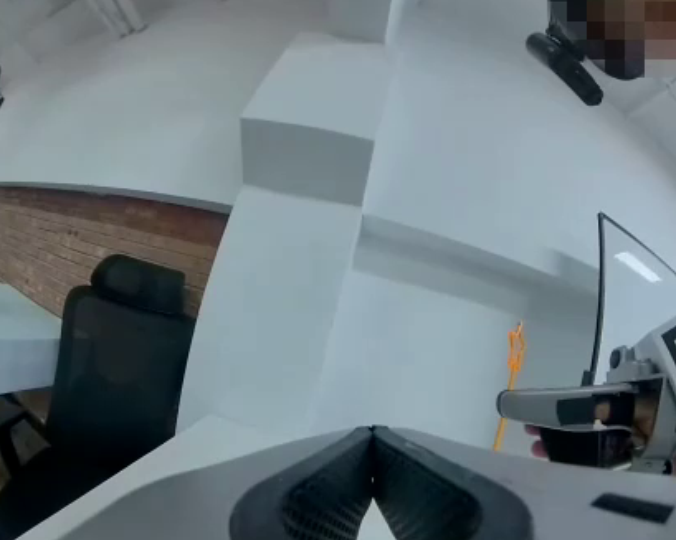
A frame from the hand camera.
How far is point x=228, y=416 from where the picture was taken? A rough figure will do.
Close to 63 centimeters.
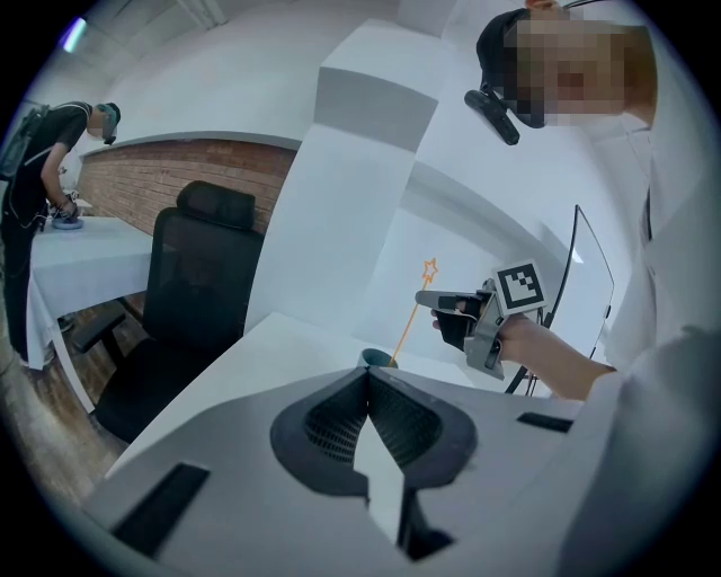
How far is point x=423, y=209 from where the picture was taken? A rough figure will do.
Close to 72 centimeters.
